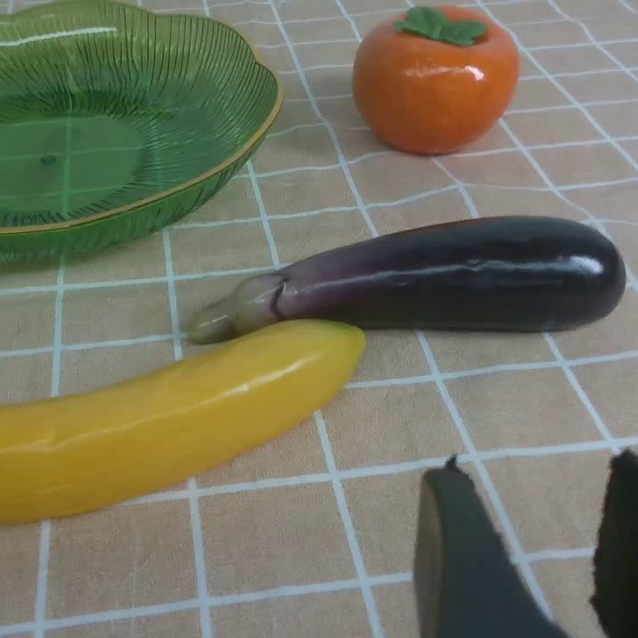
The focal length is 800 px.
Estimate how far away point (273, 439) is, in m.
0.281
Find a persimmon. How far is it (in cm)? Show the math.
Pixel: (438, 56)
Endpoints: (353, 80), (517, 80)
Apparent size = 517 − 353 = 164 px
True size ≈ 8.0 cm
Distance = focal length × true size ÷ apparent size = 800 × 8.0 ÷ 164 = 39.0 cm
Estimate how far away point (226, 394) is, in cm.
25.8
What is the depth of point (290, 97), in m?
0.479
